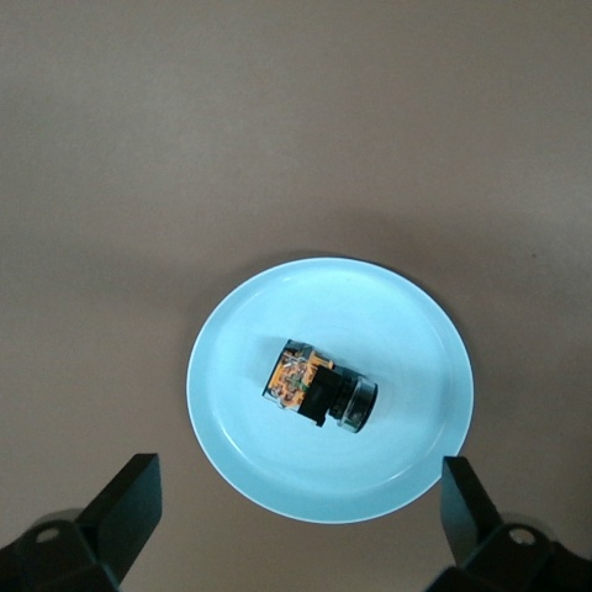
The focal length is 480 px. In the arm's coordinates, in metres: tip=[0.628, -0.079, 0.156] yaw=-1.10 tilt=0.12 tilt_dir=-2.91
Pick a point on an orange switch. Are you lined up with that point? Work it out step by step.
Orange switch: at (320, 387)
Where the gripper would land: (321, 348)
Offset right in the picture ≈ 0.000 m
Offset up in the picture ≈ -0.018 m
Picture right, in the arm's axes = (cos(yaw), sin(yaw)) = (cos(-1.10), sin(-1.10)) = (0.454, -0.891)
Picture up, in the arm's axes = (-sin(yaw), cos(yaw)) = (0.891, 0.454)
Move = offset right × picture right + offset up × picture up = 0.000 × (0.454, -0.891) + (-0.018) × (0.891, 0.454) = (-0.016, -0.008) m
Goal = tip + move = (0.628, -0.079) + (-0.016, -0.008) = (0.612, -0.087) m
Distance to move = √((-0.016)² + (-0.008)²) = 0.018 m
Lined up (within 0.02 m)? 0.018 < 0.02, so yes
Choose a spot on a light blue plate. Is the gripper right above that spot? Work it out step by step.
Light blue plate: at (401, 320)
Where the gripper would land: (321, 348)
Offset right in the picture ≈ 0.052 m
Offset up in the picture ≈ 0.020 m
Picture right, in the arm's axes = (cos(yaw), sin(yaw)) = (cos(-1.10), sin(-1.10)) = (0.454, -0.891)
Picture up, in the arm's axes = (-sin(yaw), cos(yaw)) = (0.891, 0.454)
Move = offset right × picture right + offset up × picture up = 0.052 × (0.454, -0.891) + 0.020 × (0.891, 0.454) = (0.041, -0.037) m
Goal = tip + move = (0.628, -0.079) + (0.041, -0.037) = (0.669, -0.116) m
Distance to move = √(0.041² + (-0.037)²) = 0.055 m
Lined up (within 0.02 m)? 0.055 ≥ 0.02, so no
